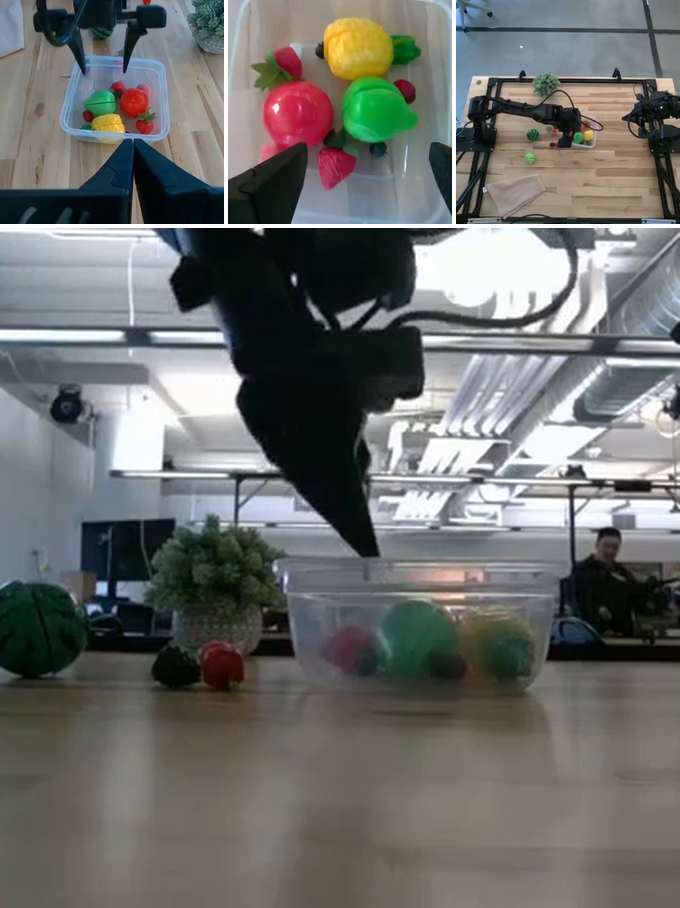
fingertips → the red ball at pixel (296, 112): 7.0 cm
